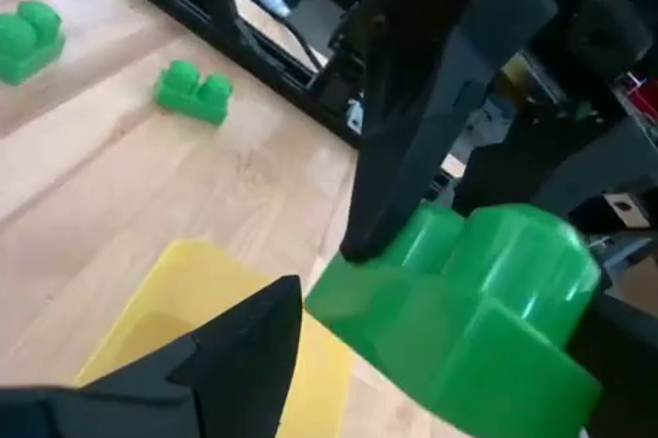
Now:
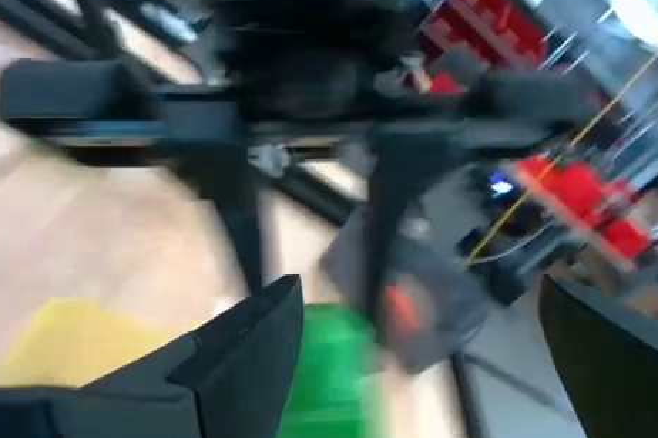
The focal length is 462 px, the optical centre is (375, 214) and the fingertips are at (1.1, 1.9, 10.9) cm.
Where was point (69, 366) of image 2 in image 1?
[189, 300]
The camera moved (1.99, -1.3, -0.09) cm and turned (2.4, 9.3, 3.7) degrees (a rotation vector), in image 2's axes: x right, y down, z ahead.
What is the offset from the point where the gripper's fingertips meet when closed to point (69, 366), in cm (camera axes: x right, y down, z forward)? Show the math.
In image 1: (189, 300)
Lens distortion: small, but there's too little parallax to triangulate reliably
Estimated depth ≈ 25.9 cm
Right of the camera ≈ -17.4 cm
Down from the camera ≈ 8.6 cm
From the fingertips = (right, down, depth) - fingertips = (-17.4, 8.6, 25.9) - (1.1, 1.9, 10.9) = (-18.5, 6.7, 15.0) cm
Between the fingers? no
